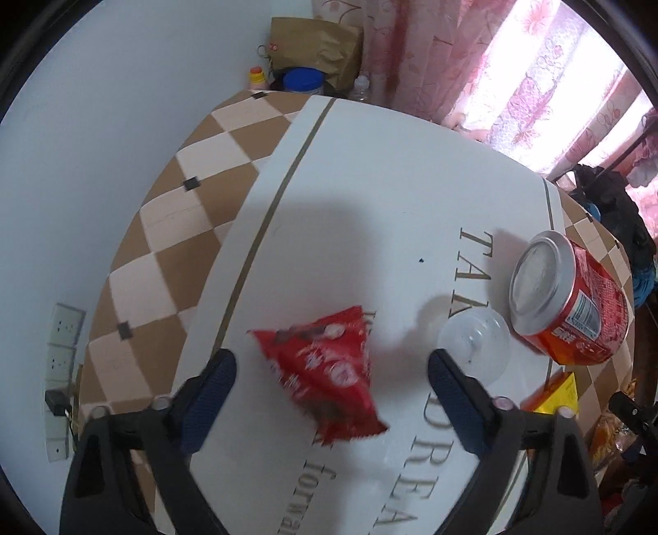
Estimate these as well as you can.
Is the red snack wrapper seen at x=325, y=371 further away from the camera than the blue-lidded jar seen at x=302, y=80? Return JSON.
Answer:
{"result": false}
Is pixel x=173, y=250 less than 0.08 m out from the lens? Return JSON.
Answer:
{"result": false}
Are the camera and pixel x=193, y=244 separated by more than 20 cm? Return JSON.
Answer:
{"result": false}
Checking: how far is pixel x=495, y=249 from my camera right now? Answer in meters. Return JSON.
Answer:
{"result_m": 0.148}
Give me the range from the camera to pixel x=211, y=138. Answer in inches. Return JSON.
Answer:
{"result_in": 6.9}
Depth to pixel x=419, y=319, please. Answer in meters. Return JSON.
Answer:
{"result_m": 0.135}
